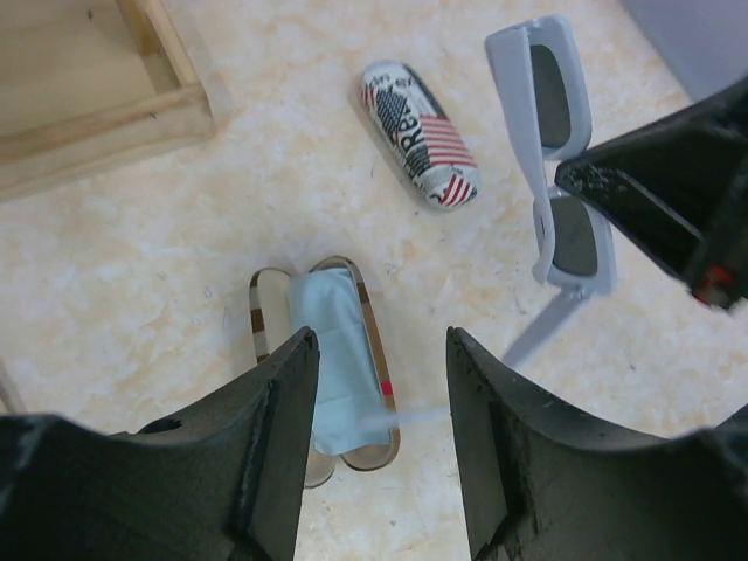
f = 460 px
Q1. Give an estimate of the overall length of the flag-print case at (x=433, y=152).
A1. Somewhere around 157 mm.

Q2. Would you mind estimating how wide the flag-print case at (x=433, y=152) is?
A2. About 59 mm across.

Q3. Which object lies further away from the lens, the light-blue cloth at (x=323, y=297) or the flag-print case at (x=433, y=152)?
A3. The flag-print case.

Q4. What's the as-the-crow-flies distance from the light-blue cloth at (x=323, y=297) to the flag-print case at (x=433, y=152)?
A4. It's about 165 mm.

